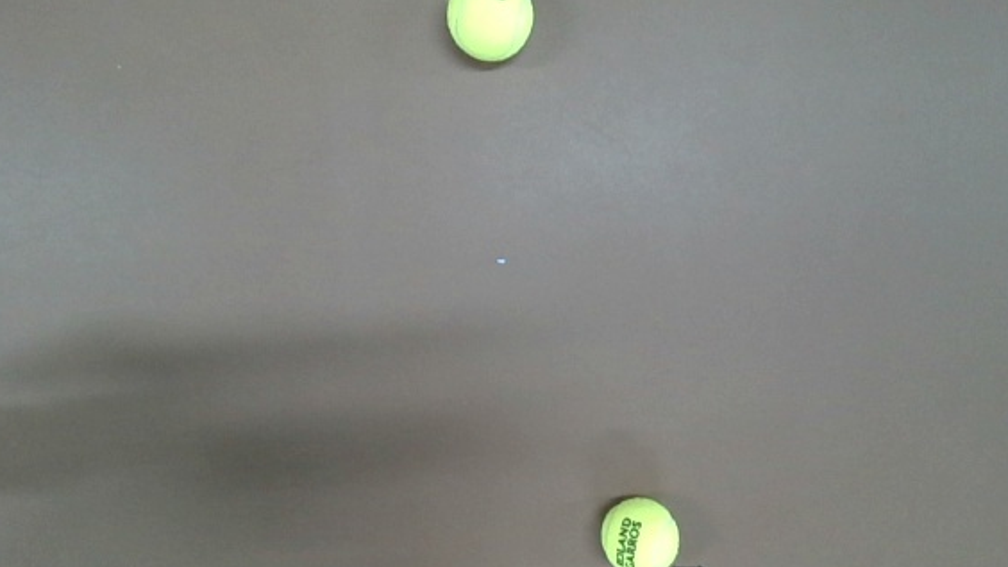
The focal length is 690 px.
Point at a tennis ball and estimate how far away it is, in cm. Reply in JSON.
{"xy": [492, 8], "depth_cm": 52.9}
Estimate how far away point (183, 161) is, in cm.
59.6
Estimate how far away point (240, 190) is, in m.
0.600
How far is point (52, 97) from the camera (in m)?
0.586
